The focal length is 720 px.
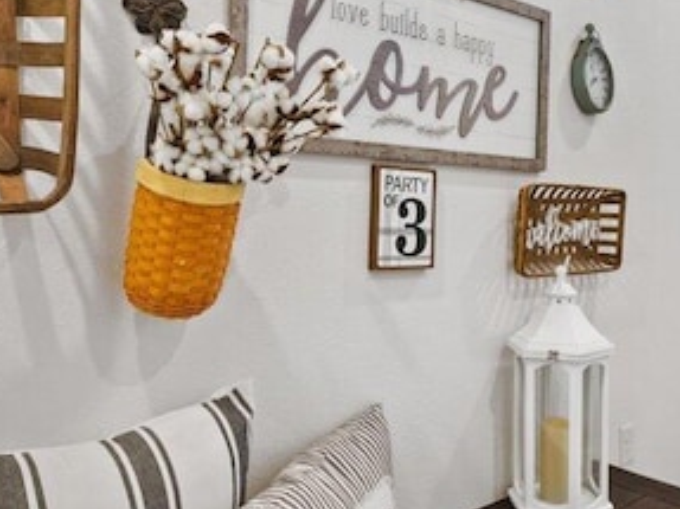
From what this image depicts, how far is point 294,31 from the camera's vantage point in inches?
56.4

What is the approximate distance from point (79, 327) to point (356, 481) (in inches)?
21.9

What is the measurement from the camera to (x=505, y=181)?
1.84 m

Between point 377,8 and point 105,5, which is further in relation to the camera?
point 377,8

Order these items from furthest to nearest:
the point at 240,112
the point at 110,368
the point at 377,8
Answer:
1. the point at 377,8
2. the point at 110,368
3. the point at 240,112

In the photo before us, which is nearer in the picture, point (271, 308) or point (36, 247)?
point (36, 247)

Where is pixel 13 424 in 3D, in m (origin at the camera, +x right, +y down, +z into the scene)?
(-0.49, 0.26, 1.20)

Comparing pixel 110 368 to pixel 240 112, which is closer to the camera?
pixel 240 112

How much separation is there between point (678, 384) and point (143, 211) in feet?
6.62

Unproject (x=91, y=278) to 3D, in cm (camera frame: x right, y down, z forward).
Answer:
(-40, 4, 125)

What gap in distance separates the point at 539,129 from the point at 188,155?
3.63ft

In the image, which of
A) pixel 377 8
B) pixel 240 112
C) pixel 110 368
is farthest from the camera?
pixel 377 8

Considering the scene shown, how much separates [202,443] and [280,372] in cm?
28

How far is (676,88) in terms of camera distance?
2338mm

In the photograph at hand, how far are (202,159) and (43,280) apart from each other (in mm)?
336

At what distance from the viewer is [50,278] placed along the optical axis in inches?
47.9

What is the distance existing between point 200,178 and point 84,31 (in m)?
0.34

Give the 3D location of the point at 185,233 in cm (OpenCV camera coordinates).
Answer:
(-23, -3, 114)

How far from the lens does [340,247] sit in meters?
1.53

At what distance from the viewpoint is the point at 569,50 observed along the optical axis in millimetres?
1982

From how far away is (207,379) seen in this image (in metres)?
1.38

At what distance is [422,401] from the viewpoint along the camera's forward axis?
1711 millimetres

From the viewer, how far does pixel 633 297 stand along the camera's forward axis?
2.23 meters
